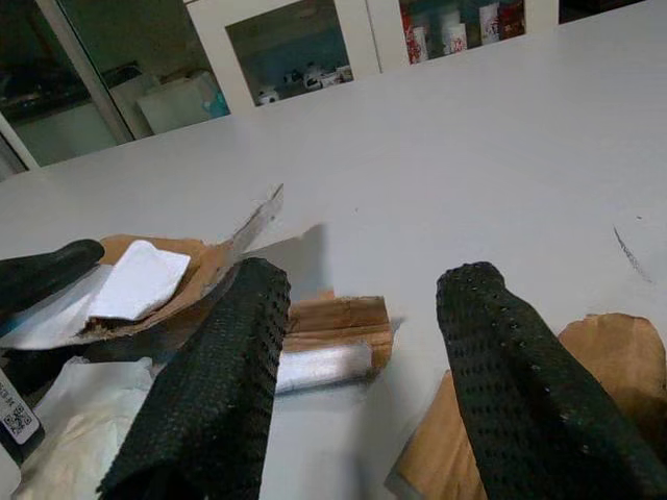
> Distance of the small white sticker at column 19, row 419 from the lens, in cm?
The small white sticker at column 19, row 419 sits about 15.4 centimetres away.
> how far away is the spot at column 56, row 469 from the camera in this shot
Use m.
Somewhere near 0.158 metres.
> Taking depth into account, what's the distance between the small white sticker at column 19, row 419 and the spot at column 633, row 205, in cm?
Somewhere around 26.1 centimetres.
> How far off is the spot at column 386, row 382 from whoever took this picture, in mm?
The spot at column 386, row 382 sits about 146 millimetres away.
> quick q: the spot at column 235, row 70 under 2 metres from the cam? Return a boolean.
True
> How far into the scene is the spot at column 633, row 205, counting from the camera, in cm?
I'd say 18.1 centimetres.
